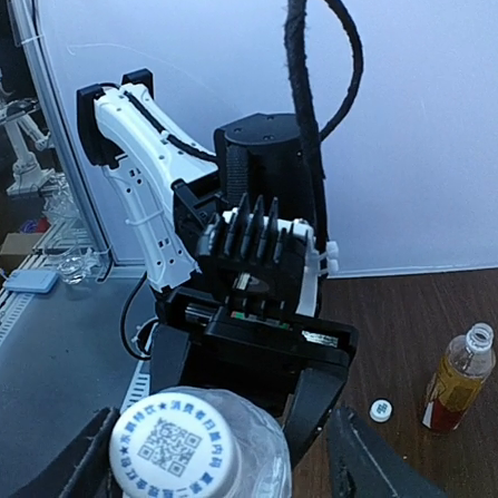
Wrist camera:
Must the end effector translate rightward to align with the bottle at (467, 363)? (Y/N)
Y
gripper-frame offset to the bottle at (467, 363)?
269mm right, then 186mm down, then 189mm forward
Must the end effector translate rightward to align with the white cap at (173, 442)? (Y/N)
N
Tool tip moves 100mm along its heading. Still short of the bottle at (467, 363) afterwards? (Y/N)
Y
